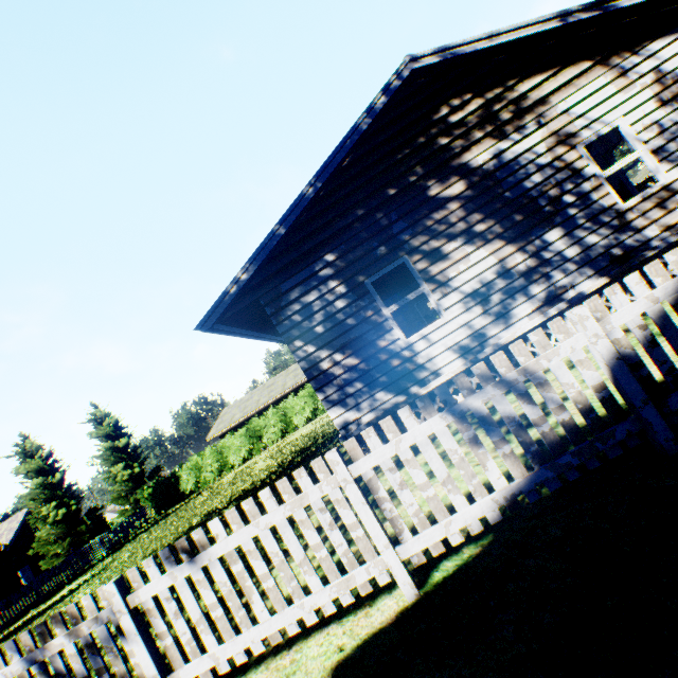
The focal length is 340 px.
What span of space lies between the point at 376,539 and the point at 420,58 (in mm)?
8248

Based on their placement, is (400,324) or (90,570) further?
(90,570)

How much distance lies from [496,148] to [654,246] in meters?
3.56

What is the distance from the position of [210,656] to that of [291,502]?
160 centimetres

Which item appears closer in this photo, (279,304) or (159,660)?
(159,660)

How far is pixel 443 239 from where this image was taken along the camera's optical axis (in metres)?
6.98

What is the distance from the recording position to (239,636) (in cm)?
309

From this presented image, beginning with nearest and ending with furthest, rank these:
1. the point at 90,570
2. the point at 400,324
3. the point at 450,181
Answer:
the point at 450,181, the point at 400,324, the point at 90,570

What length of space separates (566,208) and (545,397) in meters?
5.65

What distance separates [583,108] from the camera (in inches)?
269

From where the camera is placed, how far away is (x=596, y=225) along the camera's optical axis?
6695 mm

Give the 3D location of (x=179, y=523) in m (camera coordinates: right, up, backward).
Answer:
(-7.53, -8.73, -16.02)

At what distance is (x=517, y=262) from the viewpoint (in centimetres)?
681

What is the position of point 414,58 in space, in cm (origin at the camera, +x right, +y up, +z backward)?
(148, 549, -664)

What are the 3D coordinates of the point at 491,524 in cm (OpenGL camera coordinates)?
(144, -176, -321)

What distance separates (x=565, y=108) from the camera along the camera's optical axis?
688cm

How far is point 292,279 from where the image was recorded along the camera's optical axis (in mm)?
7258

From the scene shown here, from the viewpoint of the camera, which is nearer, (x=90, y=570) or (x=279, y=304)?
(x=279, y=304)

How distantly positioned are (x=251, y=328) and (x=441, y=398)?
6991 millimetres

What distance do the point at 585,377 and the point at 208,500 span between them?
1974 cm

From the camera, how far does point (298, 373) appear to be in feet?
110

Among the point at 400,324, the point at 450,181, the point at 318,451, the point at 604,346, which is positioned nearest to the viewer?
the point at 604,346

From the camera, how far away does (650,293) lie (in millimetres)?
2854
